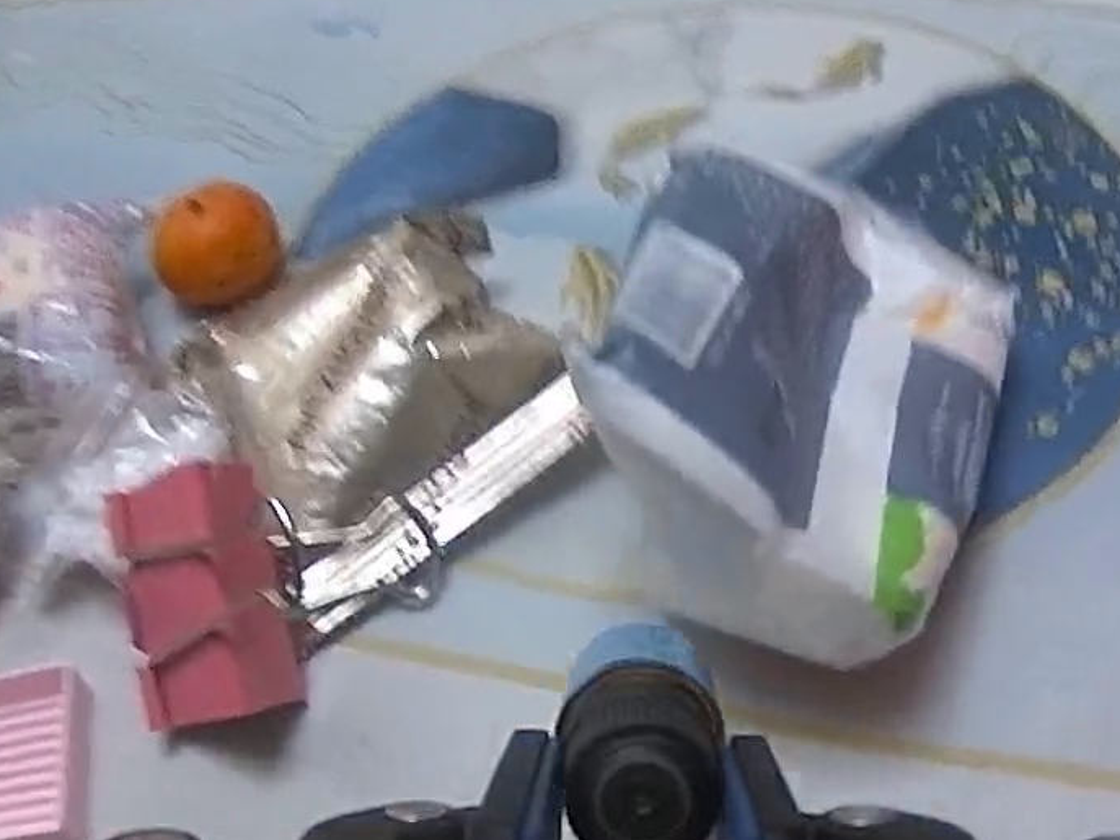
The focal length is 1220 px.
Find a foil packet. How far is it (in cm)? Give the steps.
Location: (348, 382)
Edge pixels: (240, 448), (487, 293)
Apparent span = sqrt((487 - 240)**2 + (448 - 293)**2) = 292 px
True span ~ 6.7 cm
Distance from the camera = focal length * true span / apparent span = 1220 * 6.7 / 292 = 28.0 cm
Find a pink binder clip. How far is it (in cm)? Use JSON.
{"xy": [202, 573], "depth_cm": 23.2}
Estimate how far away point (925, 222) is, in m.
0.325
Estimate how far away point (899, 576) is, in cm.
20.9
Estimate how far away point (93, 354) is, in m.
0.291
